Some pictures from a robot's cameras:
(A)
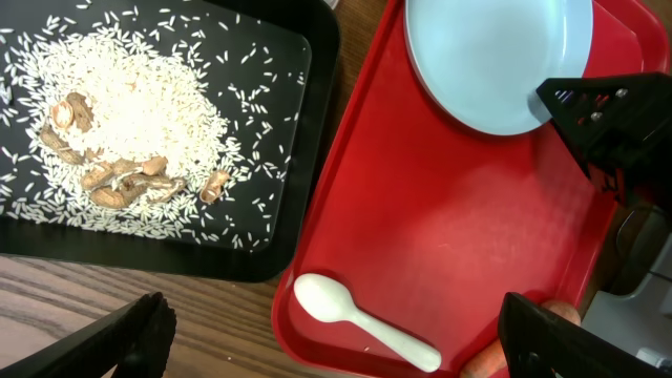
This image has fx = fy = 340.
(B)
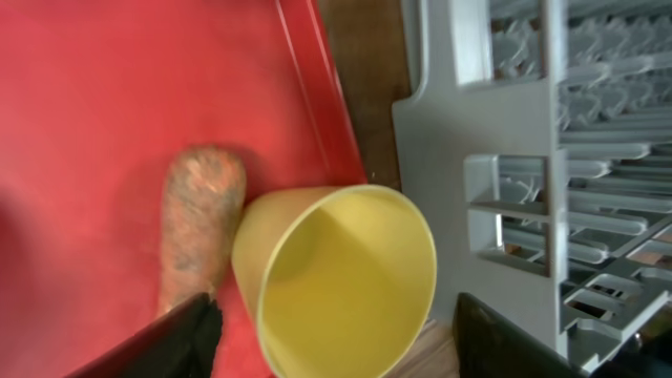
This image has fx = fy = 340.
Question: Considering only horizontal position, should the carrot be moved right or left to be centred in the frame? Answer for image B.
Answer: Right

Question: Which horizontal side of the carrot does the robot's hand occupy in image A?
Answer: Left

